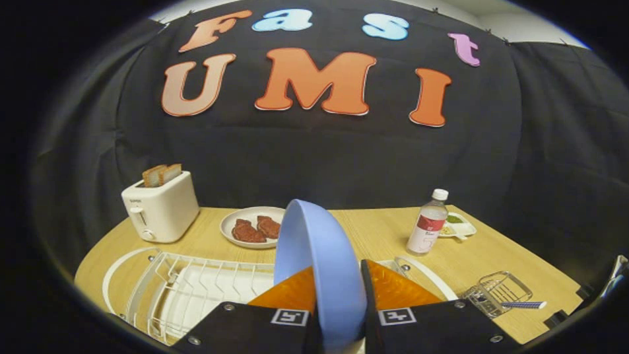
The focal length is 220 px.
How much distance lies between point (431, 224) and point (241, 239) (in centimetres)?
40.1

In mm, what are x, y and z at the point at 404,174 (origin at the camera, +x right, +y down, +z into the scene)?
(306, -14, 689)

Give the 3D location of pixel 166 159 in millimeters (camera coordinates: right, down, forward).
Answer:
(-525, -78, 633)

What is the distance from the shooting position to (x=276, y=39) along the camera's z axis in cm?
53.7

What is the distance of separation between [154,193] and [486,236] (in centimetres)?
84.5

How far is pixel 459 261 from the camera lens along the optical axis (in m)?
0.365

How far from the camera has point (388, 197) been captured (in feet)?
2.332

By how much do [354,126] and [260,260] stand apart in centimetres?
49.6

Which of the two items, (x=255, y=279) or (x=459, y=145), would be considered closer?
(x=255, y=279)

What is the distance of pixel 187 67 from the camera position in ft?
1.769

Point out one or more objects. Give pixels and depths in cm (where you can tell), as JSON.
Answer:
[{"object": "wire basket", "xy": [497, 292]}, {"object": "blue plate", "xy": [317, 265]}, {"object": "spoon", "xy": [524, 304]}, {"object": "table", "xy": [385, 232], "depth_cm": 51.4}, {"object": "white dish rack", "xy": [188, 288], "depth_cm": 27.4}]

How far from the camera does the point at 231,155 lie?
643mm

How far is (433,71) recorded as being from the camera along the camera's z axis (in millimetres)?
582

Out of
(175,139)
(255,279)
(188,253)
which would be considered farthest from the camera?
(175,139)

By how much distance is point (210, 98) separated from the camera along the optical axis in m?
0.582

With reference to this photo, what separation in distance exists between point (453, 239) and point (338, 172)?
1.354 feet

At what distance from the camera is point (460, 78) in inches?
23.13

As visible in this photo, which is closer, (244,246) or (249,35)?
(244,246)
